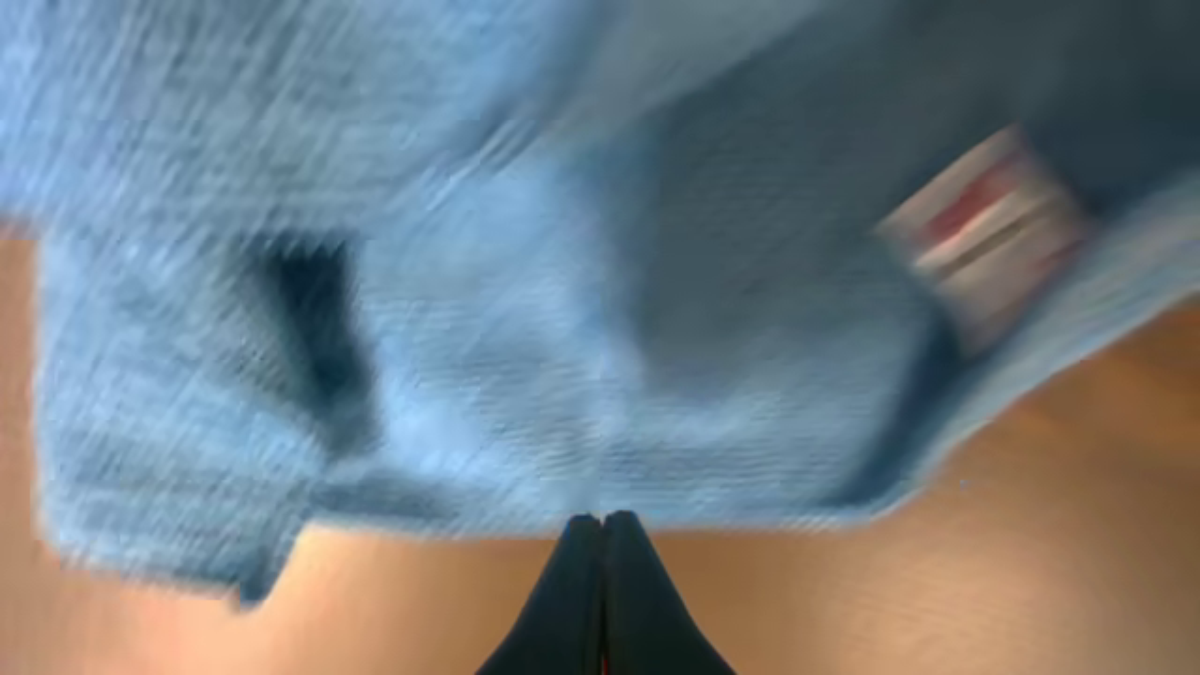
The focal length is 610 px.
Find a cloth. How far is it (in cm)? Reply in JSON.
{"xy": [477, 287], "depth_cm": 11.6}
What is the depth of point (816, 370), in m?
0.132
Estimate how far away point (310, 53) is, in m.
0.095
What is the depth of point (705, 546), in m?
0.145
